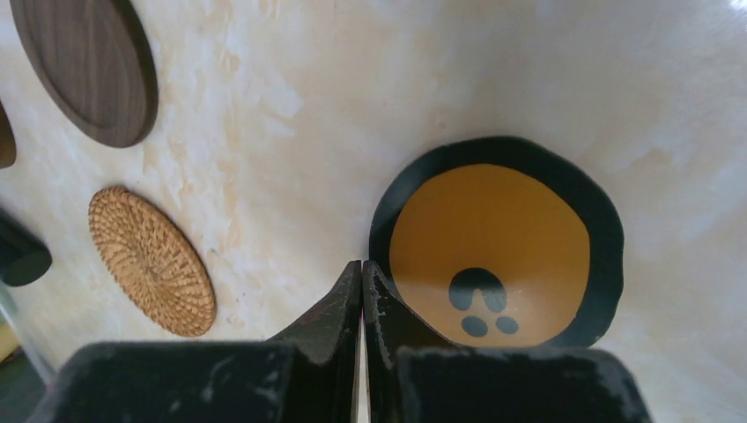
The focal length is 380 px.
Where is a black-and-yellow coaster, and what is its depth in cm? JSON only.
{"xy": [496, 238], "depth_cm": 12.2}
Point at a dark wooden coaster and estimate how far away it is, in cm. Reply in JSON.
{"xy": [84, 41], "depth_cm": 16.8}
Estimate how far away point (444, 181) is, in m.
0.122
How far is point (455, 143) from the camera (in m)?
0.115
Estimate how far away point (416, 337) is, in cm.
7.7
